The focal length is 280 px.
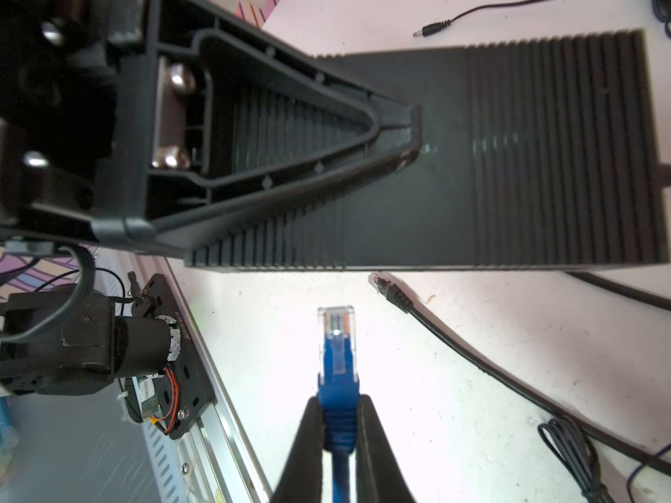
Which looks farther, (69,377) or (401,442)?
(69,377)

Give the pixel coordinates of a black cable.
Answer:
(493, 369)

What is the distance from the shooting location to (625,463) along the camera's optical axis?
0.523 feet

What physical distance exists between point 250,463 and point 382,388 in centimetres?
15.3

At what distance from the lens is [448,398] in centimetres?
20.7

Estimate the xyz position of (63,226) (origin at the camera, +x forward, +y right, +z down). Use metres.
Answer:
(0.073, -0.070, -0.006)

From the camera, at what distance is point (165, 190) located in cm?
7.3

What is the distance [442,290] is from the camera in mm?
227

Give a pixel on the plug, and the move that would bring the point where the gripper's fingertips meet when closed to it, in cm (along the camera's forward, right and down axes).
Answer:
(336, 344), offset (-0.6, 0.1, -2.3)

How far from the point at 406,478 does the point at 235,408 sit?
0.590 ft

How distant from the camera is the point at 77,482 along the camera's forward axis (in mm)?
384

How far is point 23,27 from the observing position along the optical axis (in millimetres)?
66

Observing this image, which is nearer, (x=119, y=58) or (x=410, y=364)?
(x=119, y=58)

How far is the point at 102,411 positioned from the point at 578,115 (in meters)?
0.565

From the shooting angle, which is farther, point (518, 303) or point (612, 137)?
point (518, 303)

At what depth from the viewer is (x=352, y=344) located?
8.9 centimetres

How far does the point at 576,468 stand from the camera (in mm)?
159

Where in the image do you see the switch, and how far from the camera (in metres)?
(537, 151), 0.083 metres

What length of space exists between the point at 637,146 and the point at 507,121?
35mm

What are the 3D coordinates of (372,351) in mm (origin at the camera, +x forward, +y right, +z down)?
(242, 31, 80)
